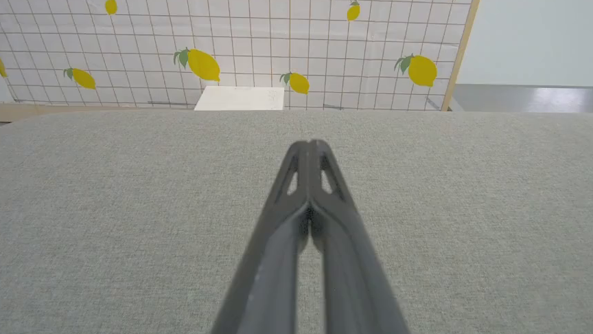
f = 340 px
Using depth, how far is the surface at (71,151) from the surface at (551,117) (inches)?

I'd say 22.6 in.

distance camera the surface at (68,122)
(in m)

About 0.398 m.

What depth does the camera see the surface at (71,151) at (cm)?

Depth: 34.3 cm.

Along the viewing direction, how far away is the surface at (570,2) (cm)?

Roughly 91.4 cm from the viewpoint.

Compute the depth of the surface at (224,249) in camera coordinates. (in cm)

Estimated at 25.0 cm.

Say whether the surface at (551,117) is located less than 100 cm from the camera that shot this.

yep

